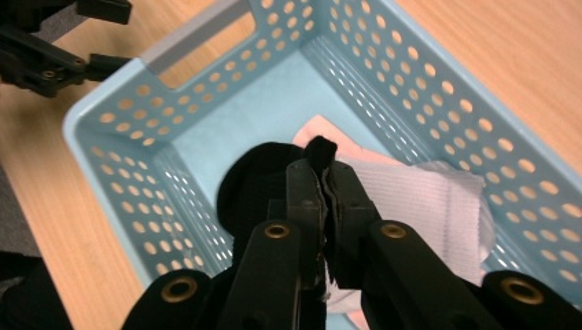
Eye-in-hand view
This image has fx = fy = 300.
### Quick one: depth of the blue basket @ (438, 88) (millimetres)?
184 mm

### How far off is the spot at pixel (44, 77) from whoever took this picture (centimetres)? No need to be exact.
20 cm

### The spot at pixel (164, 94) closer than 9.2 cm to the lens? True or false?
false

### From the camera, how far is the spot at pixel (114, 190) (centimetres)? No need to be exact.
18 cm

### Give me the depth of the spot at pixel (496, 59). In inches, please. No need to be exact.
10 in

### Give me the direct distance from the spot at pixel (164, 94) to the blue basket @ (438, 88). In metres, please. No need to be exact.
0.19 m

